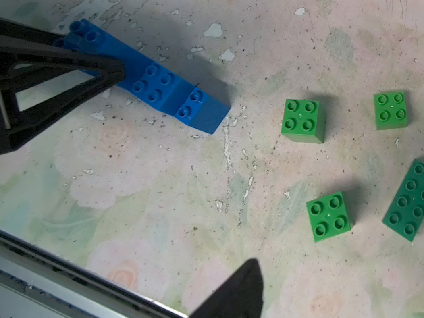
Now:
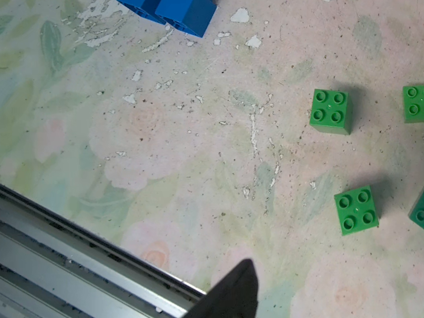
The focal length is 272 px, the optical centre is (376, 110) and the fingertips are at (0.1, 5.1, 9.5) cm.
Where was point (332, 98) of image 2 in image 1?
[303, 107]
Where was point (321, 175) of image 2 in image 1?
[295, 184]
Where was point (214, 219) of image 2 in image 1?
[186, 234]
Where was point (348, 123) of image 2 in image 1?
[321, 131]
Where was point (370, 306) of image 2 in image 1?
[346, 314]
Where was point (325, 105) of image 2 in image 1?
[296, 114]
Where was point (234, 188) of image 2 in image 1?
[207, 201]
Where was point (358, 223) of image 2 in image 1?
[330, 228]
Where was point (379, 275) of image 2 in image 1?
[354, 282]
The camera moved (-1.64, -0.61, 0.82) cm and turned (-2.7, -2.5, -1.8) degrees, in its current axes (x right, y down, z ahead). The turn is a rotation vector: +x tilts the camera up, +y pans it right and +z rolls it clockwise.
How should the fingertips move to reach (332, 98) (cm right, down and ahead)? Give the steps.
In image 1: (303, 107)
Lens distortion: small, but non-square pixels can throw off triangulation
Depth ~ 24.5 cm
Right of the camera = (x - centre x) * depth / focal length = (332 - 376) * 24.5 / 272 = -4.0 cm
Down from the camera = (y - centre y) * depth / focal length = (98 - 110) * 24.5 / 272 = -1.1 cm
Offset = (right, down, depth) - fingertips = (-4.0, -1.1, 24.5) - (0.1, 5.1, 9.5) = (-4.1, -6.2, 15.0) cm
Is that point where the fingertips would close? no
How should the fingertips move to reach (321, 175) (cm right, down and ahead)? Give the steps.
In image 1: (295, 184)
Lens distortion: small, but non-square pixels can throw off triangulation
Depth ~ 27.0 cm
Right of the camera ~ -5.4 cm
Down from the camera ~ 6.0 cm
Offset = (right, down, depth) - fingertips = (-5.4, 6.0, 27.0) - (0.1, 5.1, 9.5) = (-5.5, 0.9, 17.5) cm
Is that point where the fingertips would close? no
